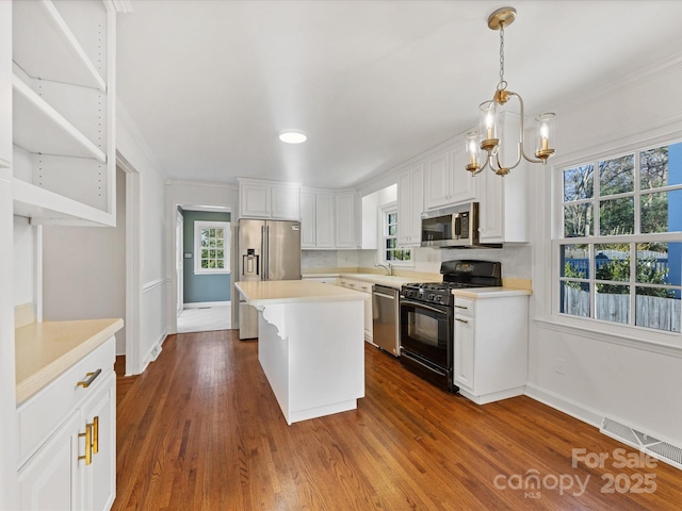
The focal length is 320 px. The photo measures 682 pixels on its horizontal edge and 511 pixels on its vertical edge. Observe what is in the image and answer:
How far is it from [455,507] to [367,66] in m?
2.48

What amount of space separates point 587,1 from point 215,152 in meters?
3.39

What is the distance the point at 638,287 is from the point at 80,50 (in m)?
3.37

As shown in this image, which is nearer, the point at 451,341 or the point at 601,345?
the point at 601,345

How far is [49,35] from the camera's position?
47.8 inches

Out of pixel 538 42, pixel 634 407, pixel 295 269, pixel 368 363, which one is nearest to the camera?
pixel 538 42

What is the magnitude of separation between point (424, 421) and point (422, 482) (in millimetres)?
659

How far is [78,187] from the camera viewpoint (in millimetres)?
1532

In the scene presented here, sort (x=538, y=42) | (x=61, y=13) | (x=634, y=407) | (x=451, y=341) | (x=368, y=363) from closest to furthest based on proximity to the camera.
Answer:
(x=61, y=13)
(x=538, y=42)
(x=634, y=407)
(x=451, y=341)
(x=368, y=363)

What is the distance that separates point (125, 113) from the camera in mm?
2656

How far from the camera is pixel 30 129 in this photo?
1.21 metres

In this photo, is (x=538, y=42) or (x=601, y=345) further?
(x=601, y=345)

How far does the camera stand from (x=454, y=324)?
2.85 metres

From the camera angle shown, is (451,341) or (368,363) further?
(368,363)

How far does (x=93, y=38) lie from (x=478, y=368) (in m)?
3.21

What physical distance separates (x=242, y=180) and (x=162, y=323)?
2.35 m

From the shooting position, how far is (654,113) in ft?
6.70

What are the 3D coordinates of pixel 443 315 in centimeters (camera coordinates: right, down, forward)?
(93, 55, 292)

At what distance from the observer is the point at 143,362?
11.2 ft

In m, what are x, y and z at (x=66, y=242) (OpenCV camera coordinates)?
(-3.12, -0.15, 3.66)

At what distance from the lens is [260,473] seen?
5.94 feet

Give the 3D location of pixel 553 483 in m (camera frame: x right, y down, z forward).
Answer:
(1.15, 1.23, 1.74)

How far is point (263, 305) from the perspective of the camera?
218 cm
